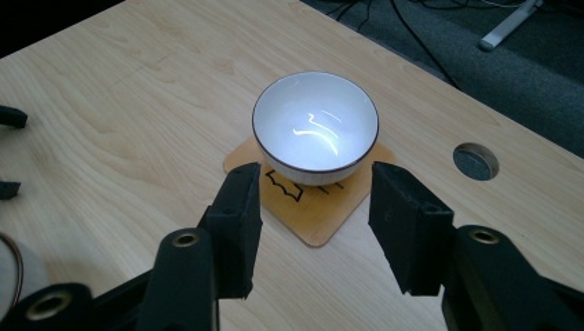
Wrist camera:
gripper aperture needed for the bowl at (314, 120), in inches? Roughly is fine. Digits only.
4
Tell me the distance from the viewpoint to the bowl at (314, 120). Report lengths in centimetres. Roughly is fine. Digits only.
28
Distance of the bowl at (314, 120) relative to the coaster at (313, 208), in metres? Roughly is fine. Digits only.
0.09
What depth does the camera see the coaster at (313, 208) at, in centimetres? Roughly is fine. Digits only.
30
